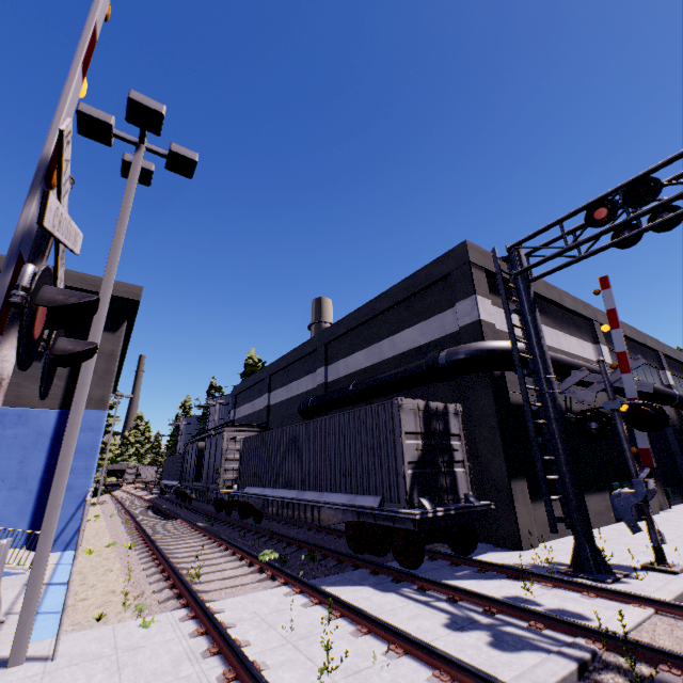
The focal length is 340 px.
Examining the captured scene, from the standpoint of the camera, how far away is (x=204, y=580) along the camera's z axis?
8.25 m

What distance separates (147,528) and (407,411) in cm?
1438

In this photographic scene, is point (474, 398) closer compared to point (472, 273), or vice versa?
point (474, 398)

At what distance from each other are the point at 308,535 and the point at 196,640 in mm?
8930

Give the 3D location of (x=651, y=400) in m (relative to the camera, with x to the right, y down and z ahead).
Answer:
(16.55, 3.16, 18.23)

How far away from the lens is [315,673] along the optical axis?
14.2 ft

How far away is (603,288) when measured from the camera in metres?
10.0

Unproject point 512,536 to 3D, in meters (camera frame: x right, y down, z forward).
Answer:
(5.17, 5.88, 10.31)

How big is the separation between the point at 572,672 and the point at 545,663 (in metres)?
0.29

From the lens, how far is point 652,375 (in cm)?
2380

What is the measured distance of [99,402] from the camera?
14.1m

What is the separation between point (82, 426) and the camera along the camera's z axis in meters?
13.6

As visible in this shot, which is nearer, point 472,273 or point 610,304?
point 610,304

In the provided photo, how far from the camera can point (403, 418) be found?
884 centimetres

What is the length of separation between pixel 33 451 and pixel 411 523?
14217mm

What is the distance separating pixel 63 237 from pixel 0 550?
2488 millimetres

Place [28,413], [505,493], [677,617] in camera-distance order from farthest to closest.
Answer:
[28,413], [505,493], [677,617]

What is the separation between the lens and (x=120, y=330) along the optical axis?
50.3ft

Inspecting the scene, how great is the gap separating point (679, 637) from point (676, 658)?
4.12 feet

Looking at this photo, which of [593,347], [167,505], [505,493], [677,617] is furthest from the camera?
[167,505]

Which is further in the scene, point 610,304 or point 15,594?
point 610,304

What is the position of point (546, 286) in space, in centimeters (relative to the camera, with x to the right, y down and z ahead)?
(1020, -273, 1695)

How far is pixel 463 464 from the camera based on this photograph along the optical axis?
9.62 meters
